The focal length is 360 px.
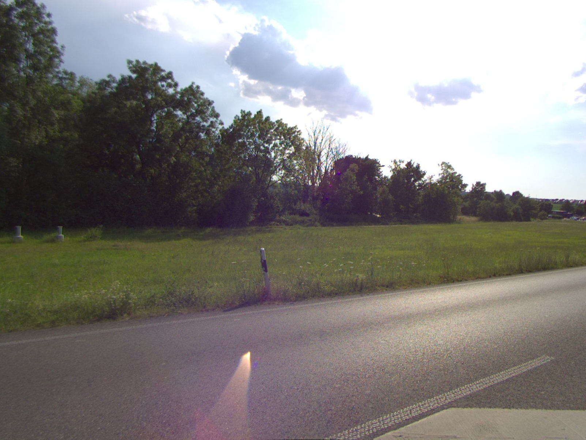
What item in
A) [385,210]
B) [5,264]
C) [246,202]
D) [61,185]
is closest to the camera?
[5,264]

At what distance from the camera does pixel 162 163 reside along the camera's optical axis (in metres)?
37.3

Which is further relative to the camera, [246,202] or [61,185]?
[246,202]

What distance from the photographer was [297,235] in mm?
27926

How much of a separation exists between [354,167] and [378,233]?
3351cm

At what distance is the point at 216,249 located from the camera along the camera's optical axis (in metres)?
19.8

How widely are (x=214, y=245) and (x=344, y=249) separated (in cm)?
753

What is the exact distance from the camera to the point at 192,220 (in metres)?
37.4

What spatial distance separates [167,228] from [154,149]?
32.4 feet

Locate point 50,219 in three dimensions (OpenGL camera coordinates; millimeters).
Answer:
(-19067, 78, -29534)

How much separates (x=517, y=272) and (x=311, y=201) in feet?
181

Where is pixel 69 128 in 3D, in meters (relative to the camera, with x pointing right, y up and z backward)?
(-22.47, 8.89, -37.78)

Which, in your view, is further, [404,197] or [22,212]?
[404,197]

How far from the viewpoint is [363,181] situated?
201 feet

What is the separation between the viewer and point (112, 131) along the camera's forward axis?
37574 mm

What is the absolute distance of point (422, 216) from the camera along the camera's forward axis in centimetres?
7155

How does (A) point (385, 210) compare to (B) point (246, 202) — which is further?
(A) point (385, 210)

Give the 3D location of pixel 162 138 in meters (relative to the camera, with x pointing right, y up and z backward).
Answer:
(-11.89, 7.16, -33.82)

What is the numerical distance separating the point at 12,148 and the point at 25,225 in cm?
551

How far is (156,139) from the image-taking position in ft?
114

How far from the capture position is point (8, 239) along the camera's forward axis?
20.4 metres

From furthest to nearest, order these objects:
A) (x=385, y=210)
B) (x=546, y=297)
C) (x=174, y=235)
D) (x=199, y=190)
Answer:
(x=385, y=210), (x=199, y=190), (x=174, y=235), (x=546, y=297)

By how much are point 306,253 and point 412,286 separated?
960cm
